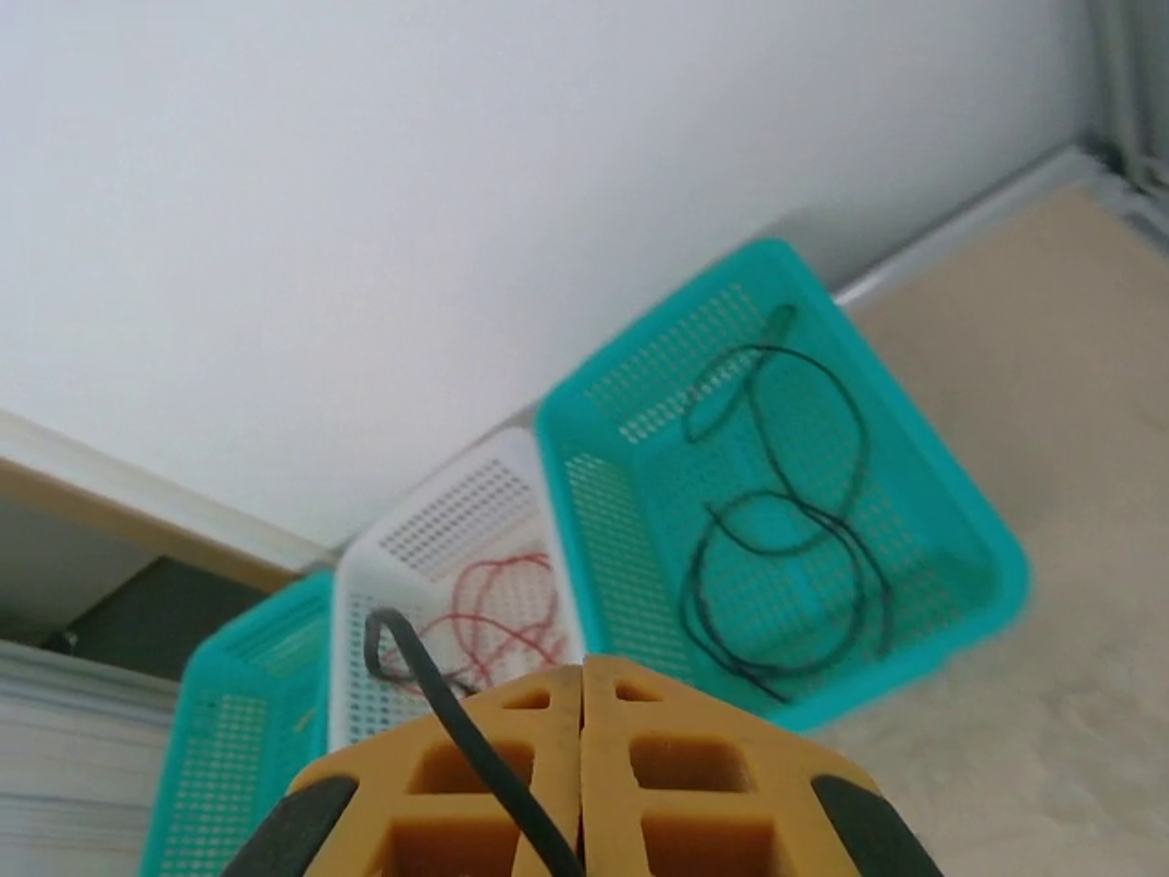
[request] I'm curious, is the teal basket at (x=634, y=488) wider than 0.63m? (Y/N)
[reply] N.
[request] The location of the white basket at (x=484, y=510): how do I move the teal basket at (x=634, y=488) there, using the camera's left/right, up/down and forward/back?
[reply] Left by 0.145m, down by 0.026m and forward by 0.058m.
